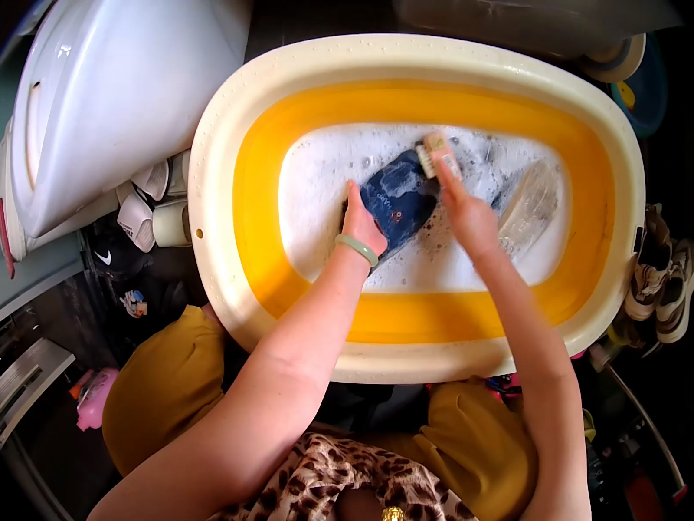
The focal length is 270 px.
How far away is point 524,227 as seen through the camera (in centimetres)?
42.5

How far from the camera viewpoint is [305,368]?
0.261 meters

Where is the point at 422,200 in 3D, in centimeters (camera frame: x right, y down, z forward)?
(13.2, -10.5, 44.5)

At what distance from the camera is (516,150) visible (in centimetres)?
39.5

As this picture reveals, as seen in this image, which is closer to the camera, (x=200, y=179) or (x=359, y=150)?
(x=200, y=179)

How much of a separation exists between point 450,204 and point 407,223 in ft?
0.282

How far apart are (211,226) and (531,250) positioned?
1.840 ft

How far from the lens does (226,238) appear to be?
1.158 feet

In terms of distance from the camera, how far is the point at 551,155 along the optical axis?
0.380 m

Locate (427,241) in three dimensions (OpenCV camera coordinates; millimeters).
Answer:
(147, -35, 472)

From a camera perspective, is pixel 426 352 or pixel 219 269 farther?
pixel 426 352

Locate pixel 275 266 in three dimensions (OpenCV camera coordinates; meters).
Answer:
(-0.126, 0.011, 0.457)

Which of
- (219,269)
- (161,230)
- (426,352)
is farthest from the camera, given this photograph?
(161,230)

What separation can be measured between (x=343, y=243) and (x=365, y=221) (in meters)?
0.050

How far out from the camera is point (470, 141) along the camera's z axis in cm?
39.8

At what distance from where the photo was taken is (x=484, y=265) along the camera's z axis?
1.129 feet

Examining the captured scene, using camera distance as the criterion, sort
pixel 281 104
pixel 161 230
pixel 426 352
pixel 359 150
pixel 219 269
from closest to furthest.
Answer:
pixel 281 104, pixel 219 269, pixel 426 352, pixel 359 150, pixel 161 230

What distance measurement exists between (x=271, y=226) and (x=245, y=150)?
150 mm

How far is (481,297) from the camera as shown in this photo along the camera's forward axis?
46.9 centimetres

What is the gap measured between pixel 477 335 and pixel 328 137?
420 millimetres

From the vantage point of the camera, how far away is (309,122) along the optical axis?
37.3 cm

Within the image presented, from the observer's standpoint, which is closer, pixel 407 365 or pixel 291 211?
pixel 407 365

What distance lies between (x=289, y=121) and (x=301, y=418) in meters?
0.382
